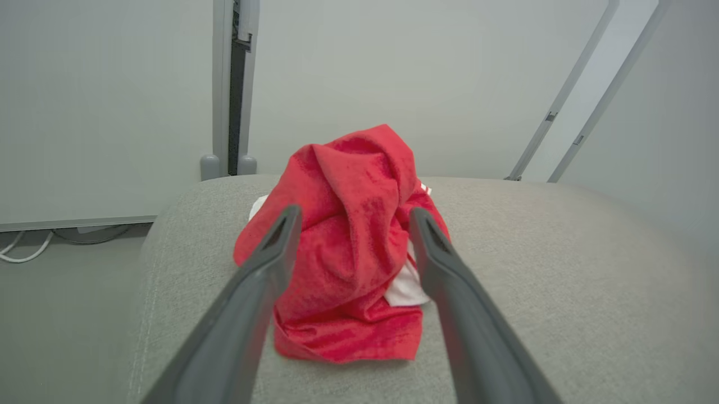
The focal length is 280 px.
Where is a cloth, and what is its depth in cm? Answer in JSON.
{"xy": [353, 186], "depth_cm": 15.9}
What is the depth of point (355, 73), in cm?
62.8
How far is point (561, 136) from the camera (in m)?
1.05
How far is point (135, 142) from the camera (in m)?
0.52
